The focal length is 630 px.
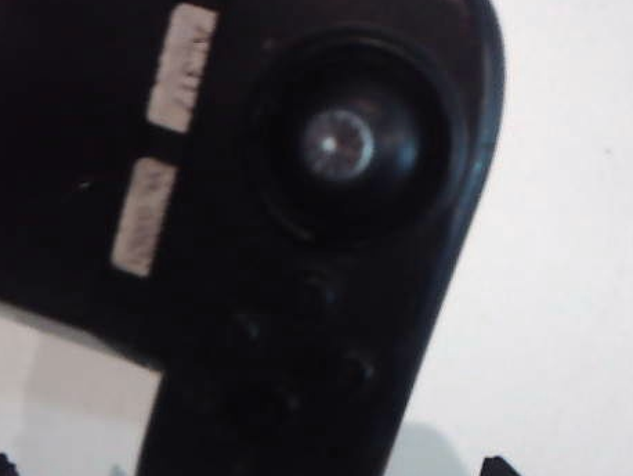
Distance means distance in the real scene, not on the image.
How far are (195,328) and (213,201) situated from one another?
0.071 ft

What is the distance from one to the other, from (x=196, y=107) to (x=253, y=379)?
45 mm

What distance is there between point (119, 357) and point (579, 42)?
122 millimetres

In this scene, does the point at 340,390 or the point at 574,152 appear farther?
the point at 574,152

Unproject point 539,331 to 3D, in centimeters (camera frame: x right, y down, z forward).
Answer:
(4.7, 2.0, 13.3)

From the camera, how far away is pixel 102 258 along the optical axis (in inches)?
4.41

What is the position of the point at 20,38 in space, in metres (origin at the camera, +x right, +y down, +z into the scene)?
(-0.050, -0.034, 0.106)

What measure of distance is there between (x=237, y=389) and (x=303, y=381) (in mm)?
11

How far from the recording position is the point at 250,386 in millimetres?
102

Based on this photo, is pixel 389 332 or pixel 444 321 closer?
pixel 389 332

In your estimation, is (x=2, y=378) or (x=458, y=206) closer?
(x=458, y=206)

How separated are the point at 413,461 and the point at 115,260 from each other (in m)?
0.083

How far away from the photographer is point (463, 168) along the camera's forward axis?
0.090 meters

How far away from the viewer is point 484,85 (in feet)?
0.292

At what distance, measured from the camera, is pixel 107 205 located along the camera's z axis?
0.110 metres

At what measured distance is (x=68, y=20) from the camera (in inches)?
4.11

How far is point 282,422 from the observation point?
102 mm

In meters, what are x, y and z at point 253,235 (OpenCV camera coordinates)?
(-0.010, 0.000, 0.100)

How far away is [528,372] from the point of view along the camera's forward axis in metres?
0.136

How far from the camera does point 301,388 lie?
100 mm

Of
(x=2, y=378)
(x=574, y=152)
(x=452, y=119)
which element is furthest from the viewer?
(x=2, y=378)

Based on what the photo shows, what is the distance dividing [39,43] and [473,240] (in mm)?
89

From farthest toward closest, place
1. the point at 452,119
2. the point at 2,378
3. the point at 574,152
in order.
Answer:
the point at 2,378, the point at 574,152, the point at 452,119
